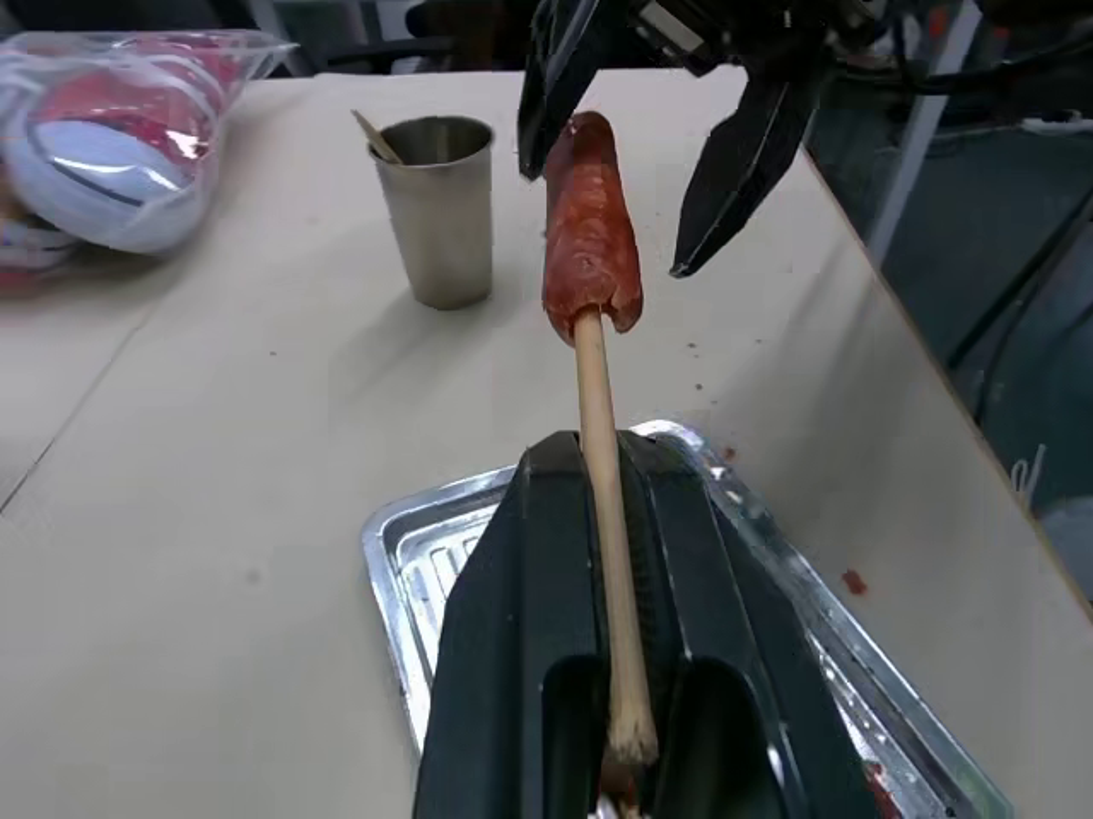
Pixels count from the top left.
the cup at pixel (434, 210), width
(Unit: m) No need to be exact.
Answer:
0.05 m
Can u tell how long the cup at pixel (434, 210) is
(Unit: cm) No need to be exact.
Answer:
10 cm
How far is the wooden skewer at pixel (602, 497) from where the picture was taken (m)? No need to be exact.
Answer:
0.08 m
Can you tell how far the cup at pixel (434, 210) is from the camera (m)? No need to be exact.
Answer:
0.33 m
